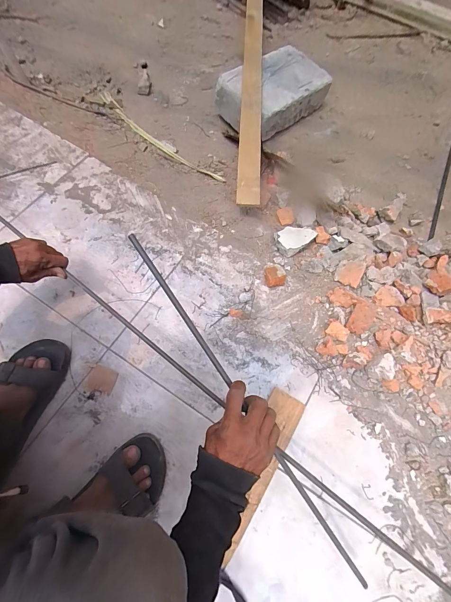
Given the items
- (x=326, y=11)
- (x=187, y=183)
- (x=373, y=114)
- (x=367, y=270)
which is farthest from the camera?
(x=326, y=11)

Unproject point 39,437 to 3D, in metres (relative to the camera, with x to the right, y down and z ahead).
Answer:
(-0.343, 0.252, 0.525)

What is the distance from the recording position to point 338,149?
89.4 cm

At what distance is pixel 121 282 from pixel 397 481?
0.68 m

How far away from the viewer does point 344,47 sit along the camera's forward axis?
106.8 centimetres

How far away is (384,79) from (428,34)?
0.33 metres

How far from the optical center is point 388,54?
1.06m

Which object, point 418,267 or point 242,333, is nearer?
point 242,333

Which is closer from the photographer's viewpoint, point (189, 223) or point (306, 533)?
point (306, 533)

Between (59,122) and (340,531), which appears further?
(59,122)

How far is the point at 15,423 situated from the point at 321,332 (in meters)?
0.60

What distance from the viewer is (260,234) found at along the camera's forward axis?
2.329 feet

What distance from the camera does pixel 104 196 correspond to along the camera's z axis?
28.42 inches

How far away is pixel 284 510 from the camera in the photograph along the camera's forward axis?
0.50 meters

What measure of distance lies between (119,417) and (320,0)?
1680 millimetres

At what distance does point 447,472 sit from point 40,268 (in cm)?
83.0

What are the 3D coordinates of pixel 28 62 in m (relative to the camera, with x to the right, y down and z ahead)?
(-0.663, -0.803, 0.959)

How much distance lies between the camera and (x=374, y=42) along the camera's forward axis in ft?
3.53

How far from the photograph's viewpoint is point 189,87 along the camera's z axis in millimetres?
980

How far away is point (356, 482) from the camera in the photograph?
0.52 meters

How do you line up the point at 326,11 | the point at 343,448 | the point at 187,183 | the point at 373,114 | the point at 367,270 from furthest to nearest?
the point at 326,11 > the point at 373,114 > the point at 187,183 > the point at 367,270 > the point at 343,448

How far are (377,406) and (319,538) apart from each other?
25.7 cm

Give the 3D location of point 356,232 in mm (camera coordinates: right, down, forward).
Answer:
(350, -184, 760)
